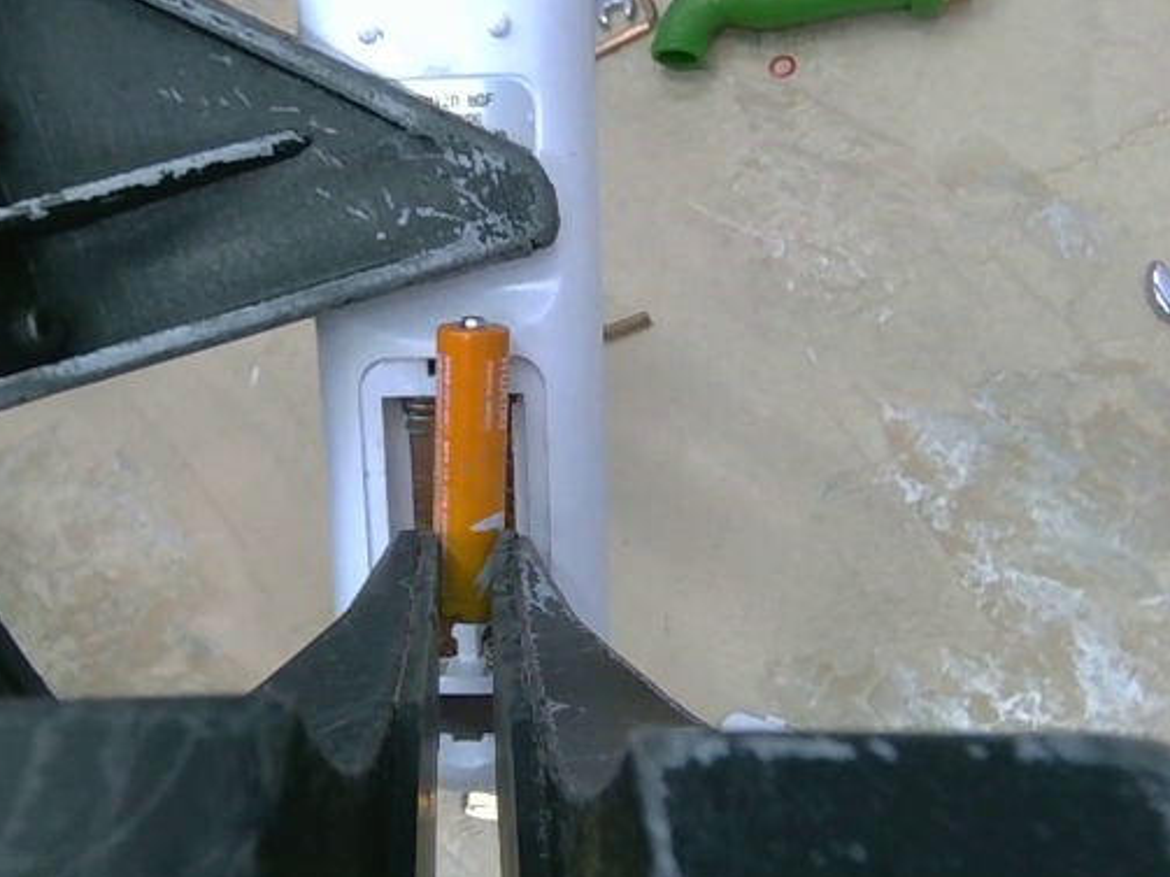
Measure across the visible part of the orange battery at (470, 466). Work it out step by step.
Real size ~ 4.0 cm
Edge pixels: (467, 619), (473, 317)
Apparent size = sqrt((473 - 467)**2 + (619 - 317)**2) = 302 px
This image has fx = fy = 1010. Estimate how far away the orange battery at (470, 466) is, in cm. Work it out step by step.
Depth = focal length * real size / apparent size = 1010 * 4.0 / 302 = 13.4 cm
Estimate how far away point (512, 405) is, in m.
0.154
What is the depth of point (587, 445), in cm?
15.6
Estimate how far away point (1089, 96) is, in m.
0.313
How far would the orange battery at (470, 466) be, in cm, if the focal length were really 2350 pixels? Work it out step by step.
Depth = focal length * real size / apparent size = 2350 * 4.0 / 302 = 31.1 cm
